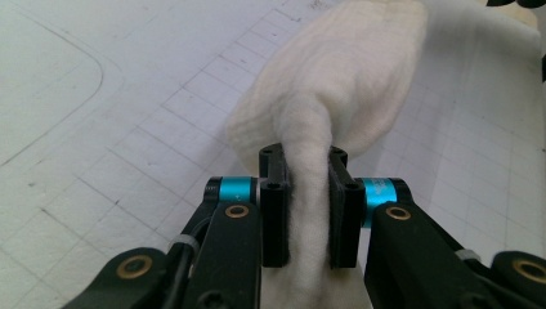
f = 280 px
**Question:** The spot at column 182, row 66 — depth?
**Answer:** 18.7 centimeters

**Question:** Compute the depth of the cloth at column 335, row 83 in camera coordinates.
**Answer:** 10.8 centimeters

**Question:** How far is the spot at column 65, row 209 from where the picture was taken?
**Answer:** 12.9 centimeters

